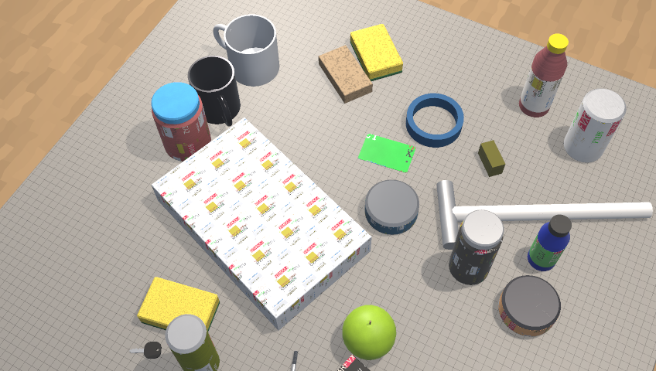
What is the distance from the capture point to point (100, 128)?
4.216 ft

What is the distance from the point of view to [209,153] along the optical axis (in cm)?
119.4

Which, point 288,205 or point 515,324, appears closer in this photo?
point 515,324

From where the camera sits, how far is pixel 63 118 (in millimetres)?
2124

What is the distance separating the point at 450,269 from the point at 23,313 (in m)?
0.645

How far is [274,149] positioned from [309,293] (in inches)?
9.80

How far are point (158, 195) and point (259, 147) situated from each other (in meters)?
0.178

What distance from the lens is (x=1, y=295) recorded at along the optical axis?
1.132 metres

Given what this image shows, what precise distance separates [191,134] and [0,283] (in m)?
0.368

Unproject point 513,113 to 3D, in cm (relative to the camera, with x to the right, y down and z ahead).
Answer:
(32.0, -12.5, 129.1)

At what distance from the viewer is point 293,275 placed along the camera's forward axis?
3.564 feet

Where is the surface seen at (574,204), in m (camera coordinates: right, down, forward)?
(0.387, 0.030, 1.173)

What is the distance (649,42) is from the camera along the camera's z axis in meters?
2.238

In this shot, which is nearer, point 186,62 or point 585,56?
point 186,62

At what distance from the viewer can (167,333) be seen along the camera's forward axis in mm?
960

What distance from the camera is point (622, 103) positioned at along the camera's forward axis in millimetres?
1149

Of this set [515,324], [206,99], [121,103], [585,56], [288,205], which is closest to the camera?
[515,324]
